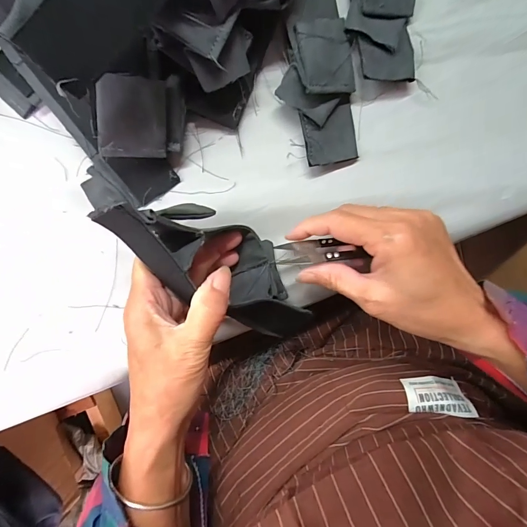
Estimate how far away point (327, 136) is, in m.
0.257
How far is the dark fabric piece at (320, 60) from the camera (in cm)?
25.0
